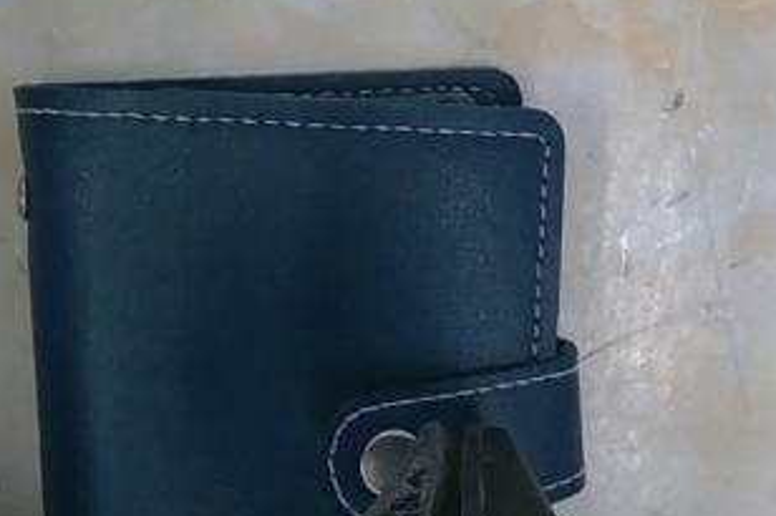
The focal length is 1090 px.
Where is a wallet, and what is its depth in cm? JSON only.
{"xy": [298, 225], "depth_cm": 15.7}
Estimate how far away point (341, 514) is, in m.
0.164
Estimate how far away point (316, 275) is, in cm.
15.9
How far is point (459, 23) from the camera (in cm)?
16.8
